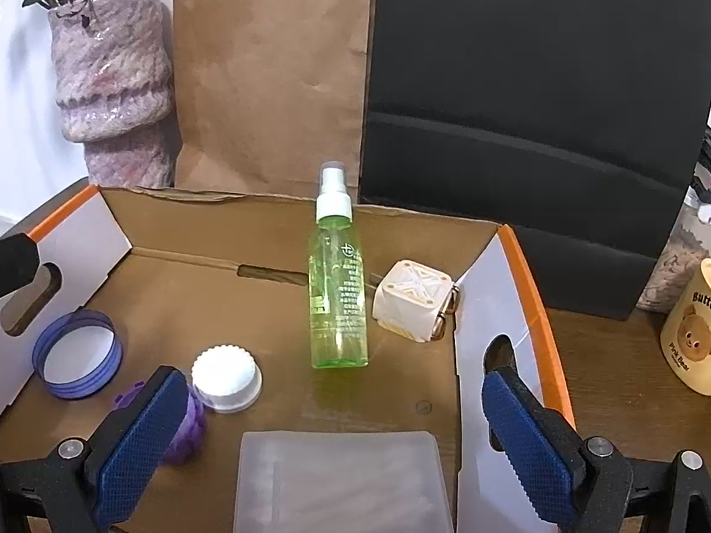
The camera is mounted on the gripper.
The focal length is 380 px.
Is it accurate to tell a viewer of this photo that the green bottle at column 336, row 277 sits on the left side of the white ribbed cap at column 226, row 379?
no
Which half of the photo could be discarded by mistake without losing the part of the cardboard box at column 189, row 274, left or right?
right
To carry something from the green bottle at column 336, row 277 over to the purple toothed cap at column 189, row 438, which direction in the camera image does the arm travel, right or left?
left
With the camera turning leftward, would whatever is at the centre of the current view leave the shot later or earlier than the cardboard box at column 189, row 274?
earlier
